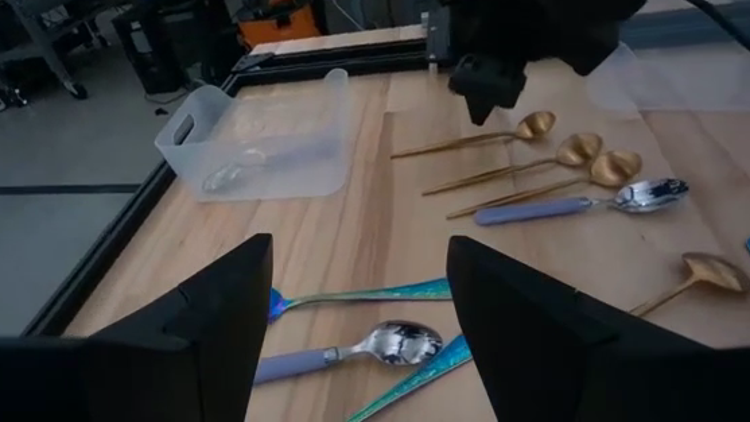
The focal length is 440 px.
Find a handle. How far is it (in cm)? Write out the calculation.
Location: (497, 215)
Edges: (474, 219), (591, 202)
Size in pixels = √((591 − 474)² + (219 − 202)²) = 118 px
Physical size ≈ 9.9 cm
Depth = focal length × physical size ÷ size in pixels = 440 × 9.9 ÷ 118 = 36.9 cm
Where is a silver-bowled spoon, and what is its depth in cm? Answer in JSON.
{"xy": [644, 197], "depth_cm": 35.4}
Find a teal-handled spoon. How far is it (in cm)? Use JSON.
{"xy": [426, 291], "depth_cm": 33.7}
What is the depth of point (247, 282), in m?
0.079
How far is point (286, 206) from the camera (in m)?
0.455
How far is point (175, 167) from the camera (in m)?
0.463
